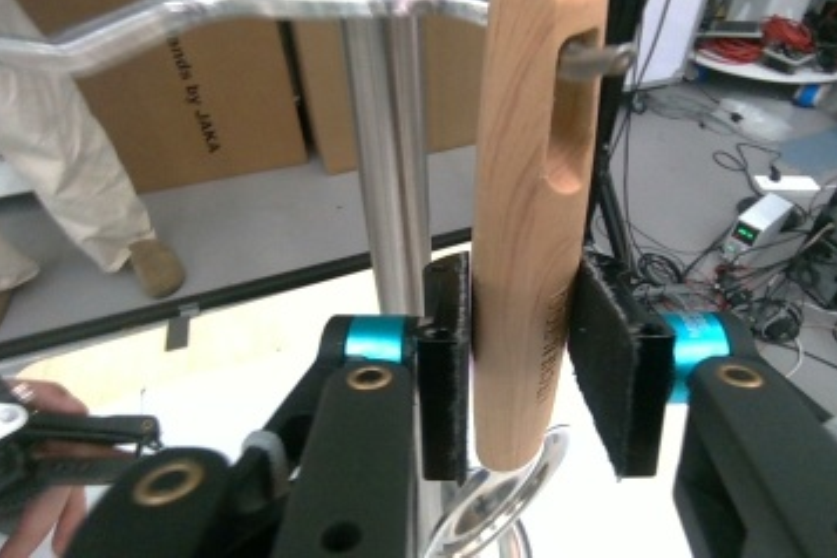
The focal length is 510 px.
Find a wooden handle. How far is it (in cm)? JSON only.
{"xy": [535, 106], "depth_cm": 8.0}
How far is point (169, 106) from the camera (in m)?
1.54
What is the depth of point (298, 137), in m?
1.77
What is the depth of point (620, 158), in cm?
195.7
